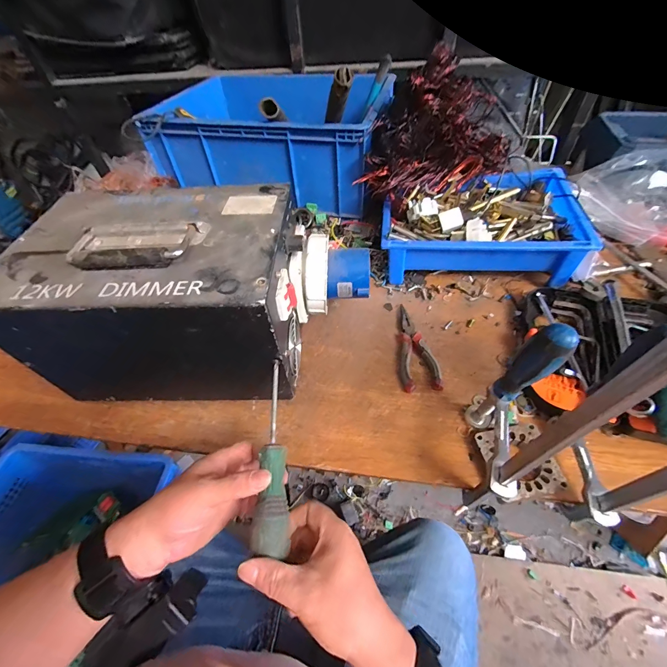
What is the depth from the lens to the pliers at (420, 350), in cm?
47.3
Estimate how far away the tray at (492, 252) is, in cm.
55.9
